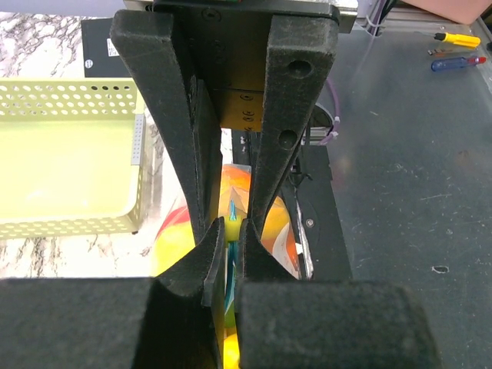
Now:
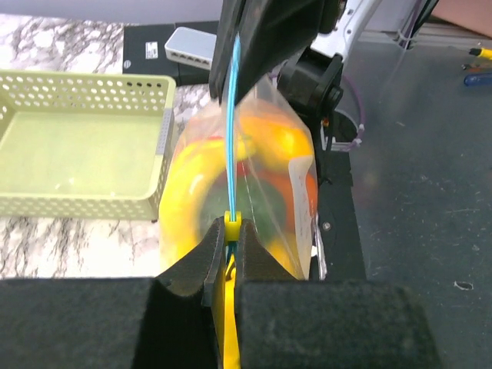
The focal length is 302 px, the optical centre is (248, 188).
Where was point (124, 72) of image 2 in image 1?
[86, 75]
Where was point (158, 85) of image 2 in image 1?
[126, 88]
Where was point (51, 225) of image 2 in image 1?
[22, 247]
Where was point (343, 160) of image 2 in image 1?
[321, 154]
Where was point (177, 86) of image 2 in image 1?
hidden
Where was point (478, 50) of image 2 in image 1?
[442, 35]
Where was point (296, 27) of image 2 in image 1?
moved
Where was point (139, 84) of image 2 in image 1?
[105, 88]
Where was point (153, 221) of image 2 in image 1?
[134, 233]
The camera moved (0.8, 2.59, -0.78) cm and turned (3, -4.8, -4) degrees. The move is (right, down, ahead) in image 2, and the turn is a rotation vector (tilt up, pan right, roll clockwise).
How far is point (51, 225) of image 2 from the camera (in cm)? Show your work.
In image 1: (22, 247)
Lens distortion: small
Without the rotation = (22, 247) rotated by (-3, 4.8, 4) degrees = (53, 245)
Disparity in y = 245 - 225 = 20 px
Pixels from centre = 245 - 188 = 57 px
Depth = (focal length * move down - pixels from centre * move ahead) / disparity = (302 * 2.59 - 57 * (-0.78)) / 20 = (782.18 - (-44.46)) / 20 = 826.64 / 20 = 41.3 cm
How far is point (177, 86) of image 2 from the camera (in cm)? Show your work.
In image 1: hidden, so can't triangulate
Depth: about 55.7 cm
